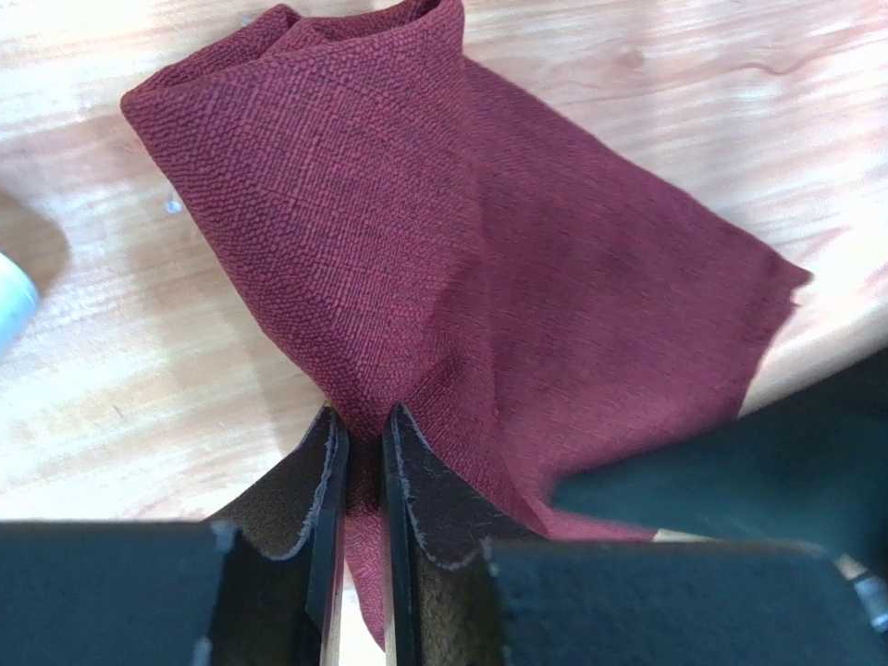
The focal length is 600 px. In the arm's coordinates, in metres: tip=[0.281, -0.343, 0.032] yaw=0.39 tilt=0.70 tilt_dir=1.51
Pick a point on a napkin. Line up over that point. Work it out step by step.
Napkin: at (437, 237)
Going straight down, the gripper lands at: (341, 388)
Gap right in the image ~ 0.014 m
Gap up in the image ~ 0.044 m
Image right, in the arm's axes = (cos(yaw), sin(yaw)) = (cos(0.39), sin(0.39)) = (0.925, 0.380)
Image up, in the arm's axes = (-sin(yaw), cos(yaw)) = (-0.380, 0.925)
Move = gap right * image right + gap up * image up = 0.014 * (0.925, 0.380) + 0.044 * (-0.380, 0.925) = (-0.004, 0.046) m
New position = tip + move = (0.281, -0.343) + (-0.004, 0.046) = (0.277, -0.297) m
Length of the move = sqrt((-0.004)**2 + 0.046**2) = 0.046 m
Already lined up (within 0.02 m)? 0.046 >= 0.02, so no
